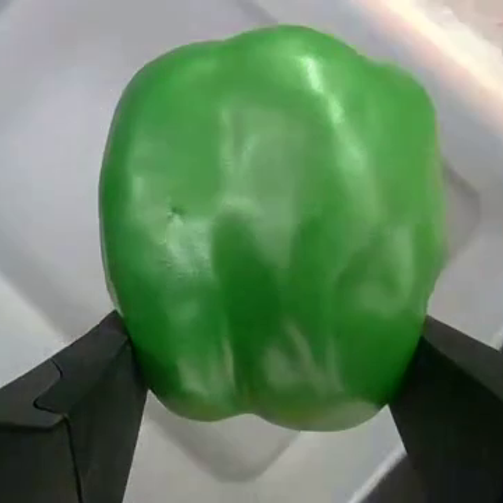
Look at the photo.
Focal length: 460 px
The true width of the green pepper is 6 centimeters.
